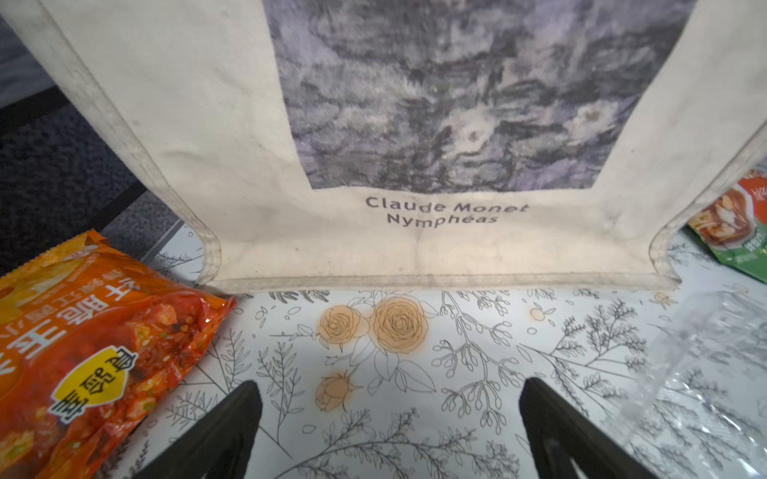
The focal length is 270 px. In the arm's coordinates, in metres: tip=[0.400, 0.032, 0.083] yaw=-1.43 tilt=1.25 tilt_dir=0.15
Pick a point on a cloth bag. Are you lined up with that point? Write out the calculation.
Cloth bag: pixel (382, 143)
Going straight down, the gripper lands at: (389, 435)
Error right in the image ≈ -0.003 m
Error up in the image ≈ 0.093 m
Image right, in the arm's axes = (cos(yaw), sin(yaw)) = (cos(-1.43), sin(-1.43)) = (0.140, -0.990)
Image up, in the arm's axes = (-sin(yaw), cos(yaw)) = (0.990, 0.140)
Move = error right × image right + error up × image up = -0.003 × (0.140, -0.990) + 0.093 × (0.990, 0.140) = (0.092, 0.016) m
Target = tip + move = (0.400, 0.032) + (0.092, 0.016) = (0.492, 0.048) m
Length of the move = √(0.092² + 0.016²) = 0.093 m
Lined up (within 0.02 m)? 0.093 ≥ 0.02, so no
